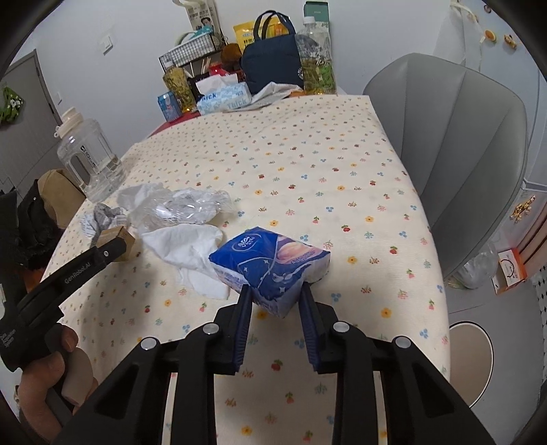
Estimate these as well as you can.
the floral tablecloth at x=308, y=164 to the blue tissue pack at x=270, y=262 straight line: 16.8 cm
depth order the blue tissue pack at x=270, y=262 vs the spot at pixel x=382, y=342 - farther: the blue tissue pack at x=270, y=262
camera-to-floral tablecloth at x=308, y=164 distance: 25.2 cm
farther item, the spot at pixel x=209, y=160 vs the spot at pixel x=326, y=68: the spot at pixel x=326, y=68
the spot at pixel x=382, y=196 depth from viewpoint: 19.6 cm
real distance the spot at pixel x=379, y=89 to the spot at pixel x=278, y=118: 32.2 cm
